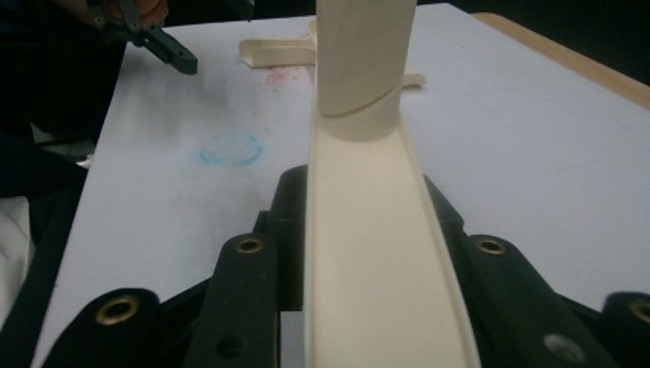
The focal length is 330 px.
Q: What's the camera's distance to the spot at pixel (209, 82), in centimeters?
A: Roughly 34.5 centimeters from the viewpoint.
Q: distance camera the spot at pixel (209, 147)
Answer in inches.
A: 10.5 inches.
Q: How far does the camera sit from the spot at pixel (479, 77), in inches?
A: About 14.3 inches.
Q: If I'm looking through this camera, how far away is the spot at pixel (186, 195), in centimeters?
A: Approximately 22.7 centimeters.
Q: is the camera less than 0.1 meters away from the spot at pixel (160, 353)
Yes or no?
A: Yes
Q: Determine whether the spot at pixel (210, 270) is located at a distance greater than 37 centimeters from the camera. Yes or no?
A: No
